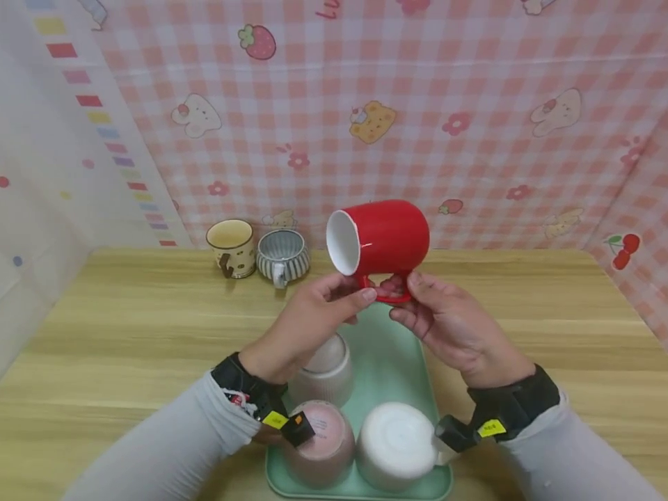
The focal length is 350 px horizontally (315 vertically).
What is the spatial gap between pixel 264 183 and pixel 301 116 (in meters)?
0.144

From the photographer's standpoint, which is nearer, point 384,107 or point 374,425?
point 374,425

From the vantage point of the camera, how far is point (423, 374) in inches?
20.26

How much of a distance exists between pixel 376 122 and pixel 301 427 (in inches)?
17.50

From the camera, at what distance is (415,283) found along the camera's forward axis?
1.294 feet

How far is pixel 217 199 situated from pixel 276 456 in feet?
1.491

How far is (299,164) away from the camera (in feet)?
1.809

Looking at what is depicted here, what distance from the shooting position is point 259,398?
0.318m

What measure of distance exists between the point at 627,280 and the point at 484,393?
0.442 metres

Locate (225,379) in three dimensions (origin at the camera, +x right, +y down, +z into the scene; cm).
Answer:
(-10.2, 13.4, 31.7)

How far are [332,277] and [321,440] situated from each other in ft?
0.619

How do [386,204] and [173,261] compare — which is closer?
[386,204]

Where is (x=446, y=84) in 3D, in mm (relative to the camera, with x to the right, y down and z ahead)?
(144, -241, 468)

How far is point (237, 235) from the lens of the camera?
0.597 metres

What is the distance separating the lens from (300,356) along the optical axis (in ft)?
1.122

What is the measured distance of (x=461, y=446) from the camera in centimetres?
33.6

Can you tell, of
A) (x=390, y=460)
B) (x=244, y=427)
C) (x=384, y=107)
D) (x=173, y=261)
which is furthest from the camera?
(x=173, y=261)

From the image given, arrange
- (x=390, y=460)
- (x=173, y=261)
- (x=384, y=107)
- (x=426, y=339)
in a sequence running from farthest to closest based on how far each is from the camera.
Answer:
(x=173, y=261) → (x=384, y=107) → (x=426, y=339) → (x=390, y=460)

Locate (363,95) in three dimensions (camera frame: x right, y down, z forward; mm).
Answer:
(39, -237, 483)

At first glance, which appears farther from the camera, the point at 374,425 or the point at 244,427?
the point at 374,425

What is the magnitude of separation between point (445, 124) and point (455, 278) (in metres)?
0.328

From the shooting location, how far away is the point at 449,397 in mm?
483

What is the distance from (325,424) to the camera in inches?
14.70
